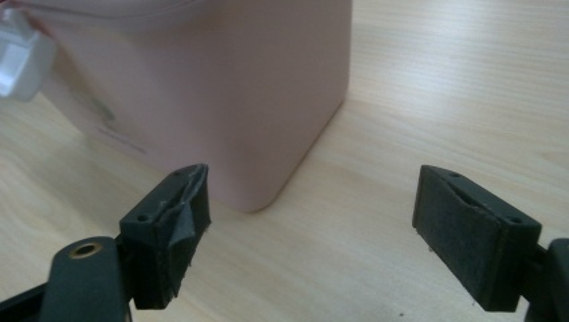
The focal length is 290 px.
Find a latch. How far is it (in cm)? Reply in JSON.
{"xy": [20, 61], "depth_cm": 13.3}
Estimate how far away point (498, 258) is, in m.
0.066
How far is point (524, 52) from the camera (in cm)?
24.8
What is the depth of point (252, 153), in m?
0.154
